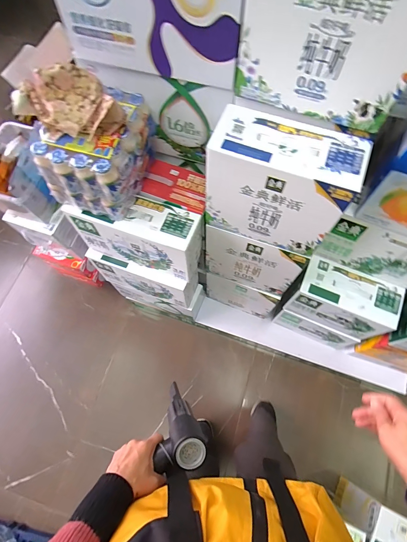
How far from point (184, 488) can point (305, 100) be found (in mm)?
644

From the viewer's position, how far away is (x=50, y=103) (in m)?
0.506

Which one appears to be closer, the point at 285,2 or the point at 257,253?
the point at 285,2

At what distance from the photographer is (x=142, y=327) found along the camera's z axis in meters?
1.345

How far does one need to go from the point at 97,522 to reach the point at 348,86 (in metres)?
0.728

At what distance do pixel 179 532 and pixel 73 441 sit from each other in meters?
0.964

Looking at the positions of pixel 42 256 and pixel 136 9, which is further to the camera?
pixel 42 256

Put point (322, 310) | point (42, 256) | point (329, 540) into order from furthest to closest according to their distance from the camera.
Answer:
point (42, 256) > point (322, 310) > point (329, 540)

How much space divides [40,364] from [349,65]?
1400 mm

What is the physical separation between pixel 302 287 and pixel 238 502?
0.587m

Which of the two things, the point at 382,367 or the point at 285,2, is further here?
the point at 382,367

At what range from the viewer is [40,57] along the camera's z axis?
33.88 inches

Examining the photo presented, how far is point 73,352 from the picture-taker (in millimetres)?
1292

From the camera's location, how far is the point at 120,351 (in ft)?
4.248

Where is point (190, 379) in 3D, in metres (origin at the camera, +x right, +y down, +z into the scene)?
(-0.056, 0.448, 1.232)

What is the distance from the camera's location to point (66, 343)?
130.8 centimetres

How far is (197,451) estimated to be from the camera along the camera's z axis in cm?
49.8

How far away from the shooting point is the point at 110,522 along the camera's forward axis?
1.335 ft

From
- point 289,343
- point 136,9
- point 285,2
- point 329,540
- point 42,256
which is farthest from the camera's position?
point 289,343

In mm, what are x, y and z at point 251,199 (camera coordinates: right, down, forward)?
(95, -141, 589)

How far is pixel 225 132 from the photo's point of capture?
52.4cm

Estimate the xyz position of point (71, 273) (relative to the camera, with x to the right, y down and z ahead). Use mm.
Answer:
(-494, 8, 1118)

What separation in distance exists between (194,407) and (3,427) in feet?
2.456
